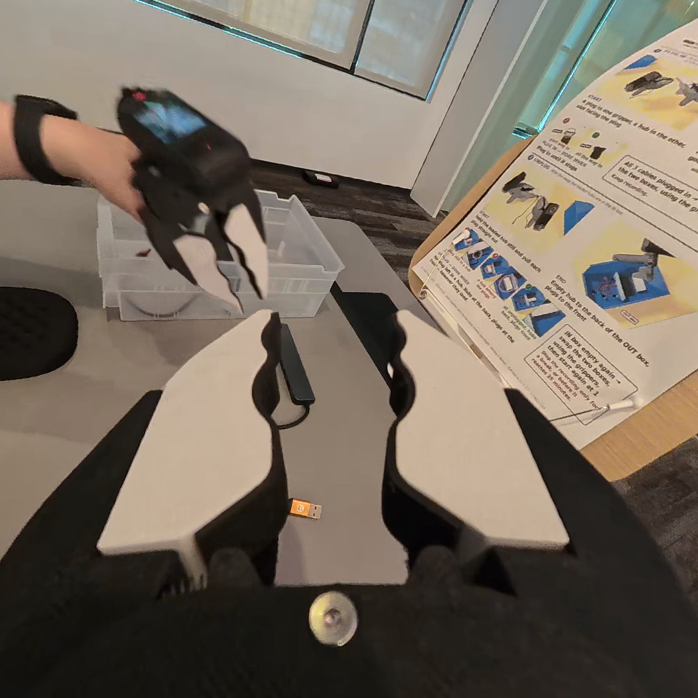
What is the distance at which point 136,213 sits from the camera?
0.327 meters

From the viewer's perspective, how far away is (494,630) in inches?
1.99

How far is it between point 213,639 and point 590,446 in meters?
0.392

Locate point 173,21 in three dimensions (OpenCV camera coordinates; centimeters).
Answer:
(-98.3, -184.4, 218.5)

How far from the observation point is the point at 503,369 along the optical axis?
0.423 m

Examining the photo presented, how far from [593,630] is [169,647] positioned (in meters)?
0.053

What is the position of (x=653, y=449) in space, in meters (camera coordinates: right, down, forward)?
(0.248, 0.080, 0.337)

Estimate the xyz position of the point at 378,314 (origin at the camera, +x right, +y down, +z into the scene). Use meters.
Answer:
(0.051, -0.061, 0.691)

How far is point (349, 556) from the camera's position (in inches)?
15.03

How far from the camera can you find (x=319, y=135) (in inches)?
118.10

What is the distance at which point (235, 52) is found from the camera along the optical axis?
2.411 m

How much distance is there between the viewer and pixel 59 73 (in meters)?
2.129

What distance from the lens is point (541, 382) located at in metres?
0.398

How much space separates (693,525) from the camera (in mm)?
1718
